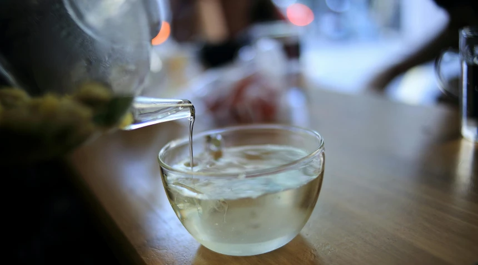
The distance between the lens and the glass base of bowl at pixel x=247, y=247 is 325 mm.
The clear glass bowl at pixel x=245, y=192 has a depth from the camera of 315 mm.
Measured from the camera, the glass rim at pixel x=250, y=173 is 308 mm away.
